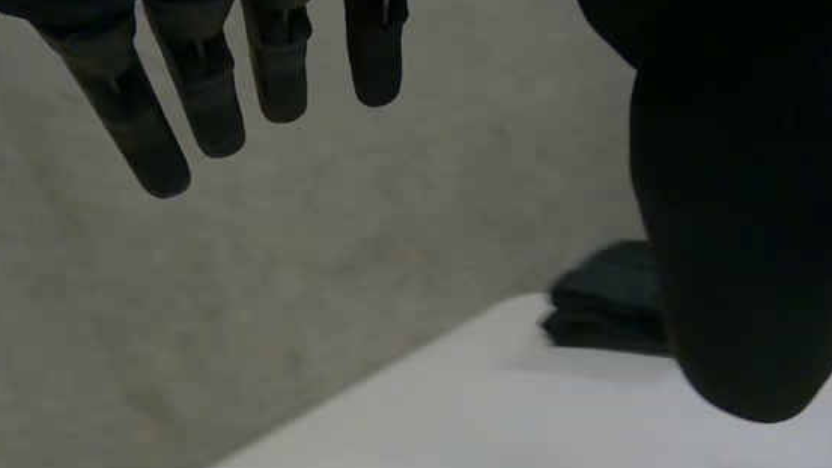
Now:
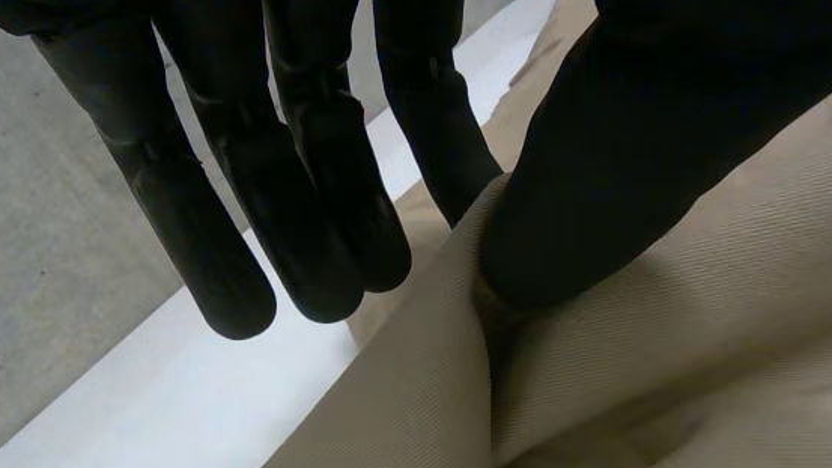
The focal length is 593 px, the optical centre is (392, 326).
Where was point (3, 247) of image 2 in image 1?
[27, 439]
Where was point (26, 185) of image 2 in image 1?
[65, 391]
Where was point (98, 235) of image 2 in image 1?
[108, 440]
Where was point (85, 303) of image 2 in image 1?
out of view
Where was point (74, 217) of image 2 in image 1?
[94, 422]
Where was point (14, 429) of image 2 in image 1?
out of view
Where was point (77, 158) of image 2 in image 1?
[114, 375]
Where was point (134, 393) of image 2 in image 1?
out of view
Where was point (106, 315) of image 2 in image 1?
out of view
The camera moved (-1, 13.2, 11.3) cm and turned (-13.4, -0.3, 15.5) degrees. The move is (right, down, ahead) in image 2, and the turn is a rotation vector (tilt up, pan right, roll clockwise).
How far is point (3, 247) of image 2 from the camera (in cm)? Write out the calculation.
Same point in image 1: (27, 439)
Lens distortion: small
Without the rotation = (27, 439) rotated by (13.4, 0.3, -15.5) degrees = (67, 390)
Shift in y = 390 - 247 = 143 px
Pixels from centre = 390 - 326 = 64 px
Depth = (focal length * move down - pixels from centre * move ahead) / shift = (593 * 13.2 - 64 * 11.3) / 143 = (7827.6 - 723.2) / 143 = 7104.4 / 143 = 49.7 cm
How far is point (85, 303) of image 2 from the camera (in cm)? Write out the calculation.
Same point in image 1: out of view, so can't triangulate
Depth by eye ≈ 52.8 cm
